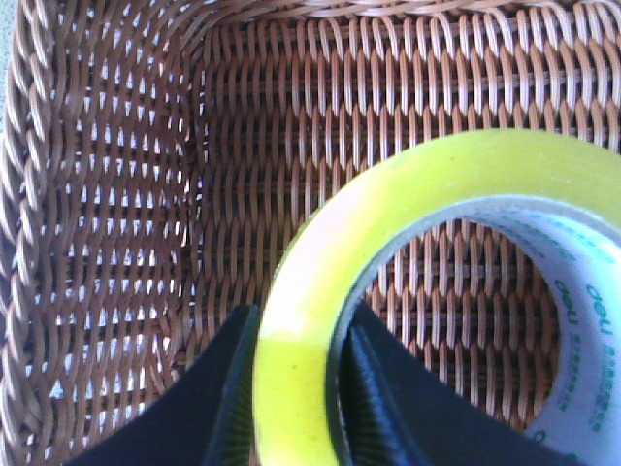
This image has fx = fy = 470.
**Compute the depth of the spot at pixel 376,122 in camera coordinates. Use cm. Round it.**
19

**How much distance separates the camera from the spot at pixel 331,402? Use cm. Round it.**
9

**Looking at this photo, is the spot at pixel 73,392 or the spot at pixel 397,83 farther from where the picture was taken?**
spot at pixel 397,83

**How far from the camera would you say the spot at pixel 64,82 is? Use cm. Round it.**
16

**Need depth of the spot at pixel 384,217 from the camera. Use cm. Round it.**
9

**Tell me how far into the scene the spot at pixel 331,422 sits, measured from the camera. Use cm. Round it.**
9

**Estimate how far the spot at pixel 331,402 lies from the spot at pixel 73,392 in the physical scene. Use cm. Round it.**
11

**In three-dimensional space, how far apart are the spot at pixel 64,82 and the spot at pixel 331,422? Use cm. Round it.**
14

